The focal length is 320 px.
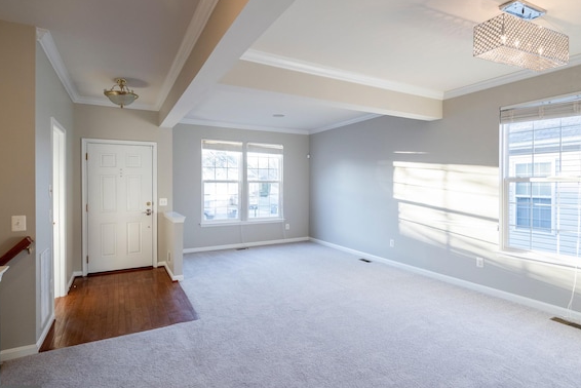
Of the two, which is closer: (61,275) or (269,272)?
(61,275)

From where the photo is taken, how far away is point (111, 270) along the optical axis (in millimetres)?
4928

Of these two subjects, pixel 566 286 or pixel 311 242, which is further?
pixel 311 242

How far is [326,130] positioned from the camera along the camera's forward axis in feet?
22.3

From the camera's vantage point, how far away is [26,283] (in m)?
2.57

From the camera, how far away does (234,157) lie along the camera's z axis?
6616 millimetres

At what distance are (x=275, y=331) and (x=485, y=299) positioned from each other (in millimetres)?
2546

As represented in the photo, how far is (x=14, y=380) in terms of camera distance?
227 cm

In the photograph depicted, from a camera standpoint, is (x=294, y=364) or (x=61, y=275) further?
(x=61, y=275)

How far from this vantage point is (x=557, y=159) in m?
3.31

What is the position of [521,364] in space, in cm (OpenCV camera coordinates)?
(176, 130, 240)

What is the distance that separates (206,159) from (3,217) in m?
3.98

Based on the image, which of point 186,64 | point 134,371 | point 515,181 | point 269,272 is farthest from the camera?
point 269,272

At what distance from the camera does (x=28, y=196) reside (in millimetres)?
2540

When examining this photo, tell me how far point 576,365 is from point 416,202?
269cm

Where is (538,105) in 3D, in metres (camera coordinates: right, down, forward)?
(2.71, -0.97, 3.41)

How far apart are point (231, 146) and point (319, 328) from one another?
4423 millimetres

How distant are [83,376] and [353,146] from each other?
508cm

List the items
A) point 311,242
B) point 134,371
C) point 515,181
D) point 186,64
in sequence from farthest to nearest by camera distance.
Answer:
1. point 311,242
2. point 515,181
3. point 186,64
4. point 134,371

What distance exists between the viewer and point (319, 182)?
7083 mm

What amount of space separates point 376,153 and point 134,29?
13.3 feet

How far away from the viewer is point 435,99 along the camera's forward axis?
14.2ft

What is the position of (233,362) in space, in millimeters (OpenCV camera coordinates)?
(-429, 1279, 2454)
